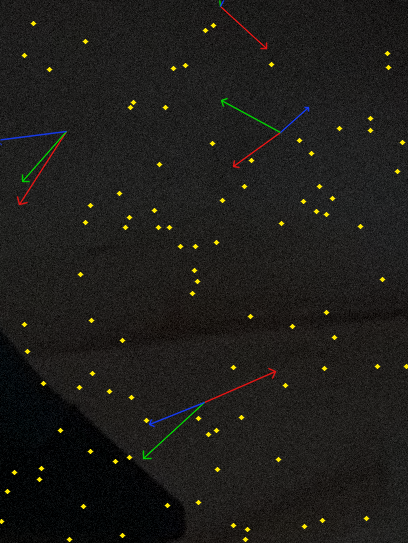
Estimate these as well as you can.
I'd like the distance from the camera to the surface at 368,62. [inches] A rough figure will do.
around 16in

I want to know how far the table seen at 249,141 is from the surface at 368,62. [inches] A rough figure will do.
around 3in

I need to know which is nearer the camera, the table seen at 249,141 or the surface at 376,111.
the table seen at 249,141

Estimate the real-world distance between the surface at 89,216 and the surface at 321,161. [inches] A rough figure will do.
around 5in

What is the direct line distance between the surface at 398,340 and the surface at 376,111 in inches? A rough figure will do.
around 4in

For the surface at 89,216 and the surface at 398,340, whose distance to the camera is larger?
the surface at 398,340

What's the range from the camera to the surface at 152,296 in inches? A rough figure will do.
around 12in

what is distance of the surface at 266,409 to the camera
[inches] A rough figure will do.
around 14in

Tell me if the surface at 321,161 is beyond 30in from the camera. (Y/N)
N

